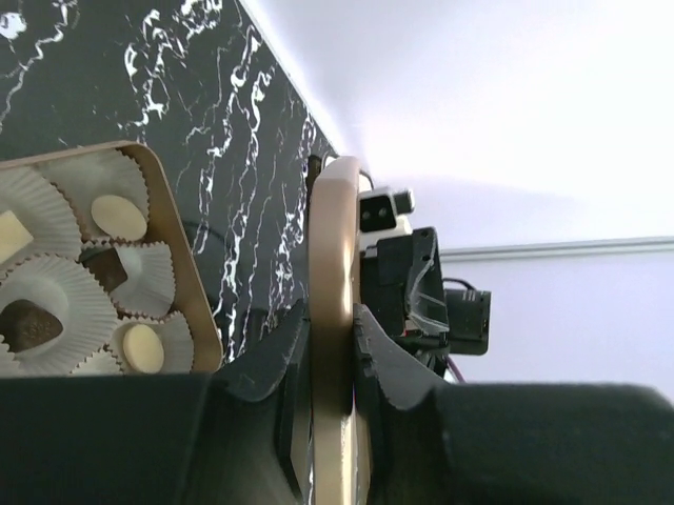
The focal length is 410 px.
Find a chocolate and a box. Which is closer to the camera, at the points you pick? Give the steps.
Chocolate: at (28, 326), depth ≈ 23.5 cm
Box: at (164, 226), depth ≈ 30.1 cm
Compare the depths: 23.5 < 30.1
Closer to the camera: chocolate
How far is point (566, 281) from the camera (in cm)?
102.7
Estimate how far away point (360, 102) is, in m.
0.663
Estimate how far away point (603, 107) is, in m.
0.618
